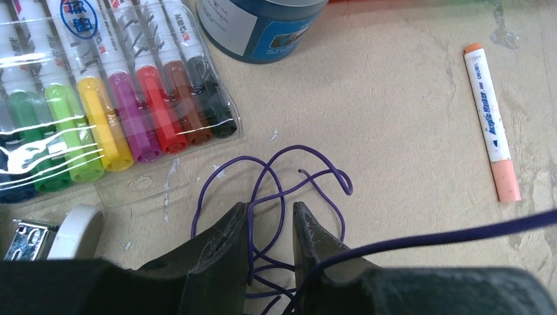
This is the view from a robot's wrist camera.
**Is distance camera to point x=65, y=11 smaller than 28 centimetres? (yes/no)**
Yes.

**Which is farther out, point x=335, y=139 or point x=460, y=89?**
Point x=460, y=89 sits farther back.

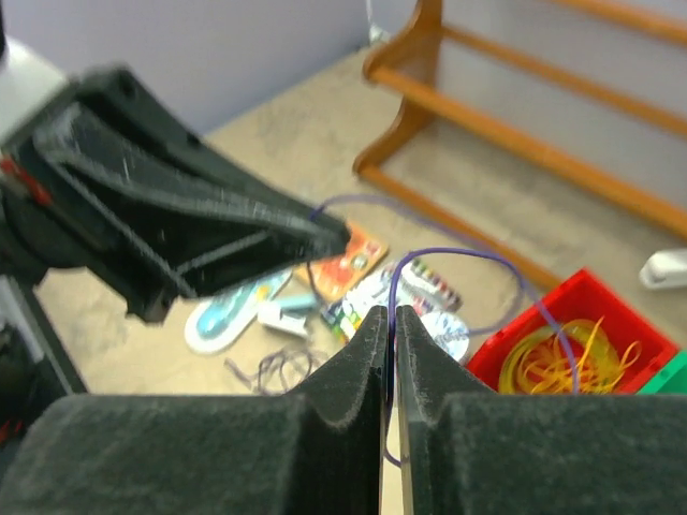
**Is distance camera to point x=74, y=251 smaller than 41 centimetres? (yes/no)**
Yes.

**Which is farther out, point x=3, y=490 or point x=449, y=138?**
Point x=449, y=138 sits farther back.

